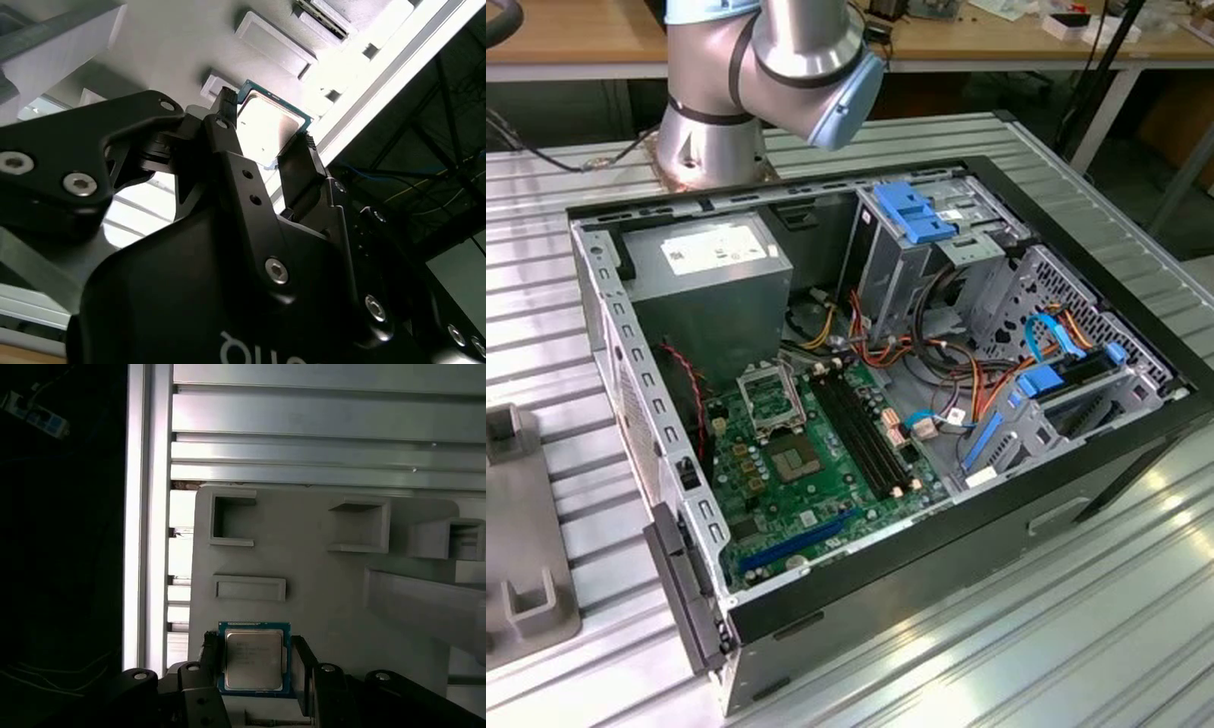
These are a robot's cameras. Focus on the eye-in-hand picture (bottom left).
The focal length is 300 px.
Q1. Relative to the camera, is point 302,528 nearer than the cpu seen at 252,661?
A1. no

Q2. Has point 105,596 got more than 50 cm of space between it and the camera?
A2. yes

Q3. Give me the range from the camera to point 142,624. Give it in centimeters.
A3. approx. 25.4 cm

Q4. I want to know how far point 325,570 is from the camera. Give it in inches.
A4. approx. 9.7 in

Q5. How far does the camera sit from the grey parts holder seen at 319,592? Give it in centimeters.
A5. approx. 24.6 cm

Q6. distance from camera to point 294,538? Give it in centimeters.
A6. approx. 24.5 cm

